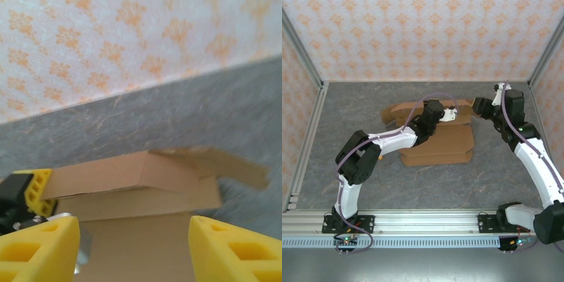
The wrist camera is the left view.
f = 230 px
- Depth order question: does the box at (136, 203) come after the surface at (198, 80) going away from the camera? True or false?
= False.
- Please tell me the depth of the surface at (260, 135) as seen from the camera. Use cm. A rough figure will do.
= 38
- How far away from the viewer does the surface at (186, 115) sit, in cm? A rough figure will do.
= 46
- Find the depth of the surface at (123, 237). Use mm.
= 375
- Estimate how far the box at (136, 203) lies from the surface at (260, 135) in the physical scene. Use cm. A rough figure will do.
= 23
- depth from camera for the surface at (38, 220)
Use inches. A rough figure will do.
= 7
